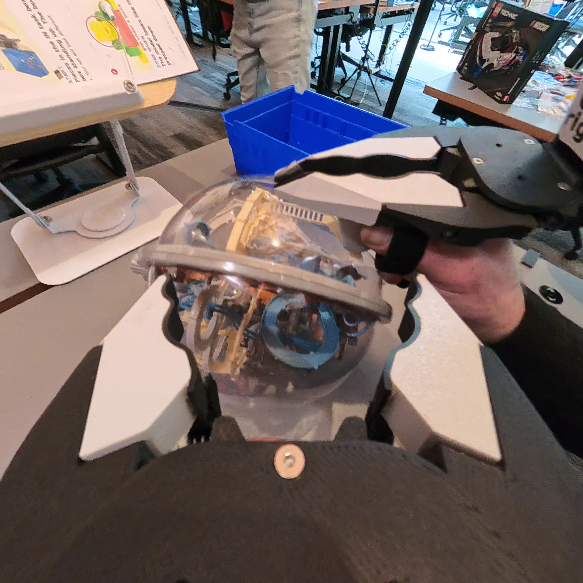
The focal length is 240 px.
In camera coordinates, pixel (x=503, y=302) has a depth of 0.162m.
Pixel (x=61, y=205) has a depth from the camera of 0.408m.
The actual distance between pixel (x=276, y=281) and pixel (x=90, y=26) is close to 0.393m.
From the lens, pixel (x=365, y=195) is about 0.130m away.
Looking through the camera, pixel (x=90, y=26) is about 0.272m away.
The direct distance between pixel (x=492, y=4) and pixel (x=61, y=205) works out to 1.920m.
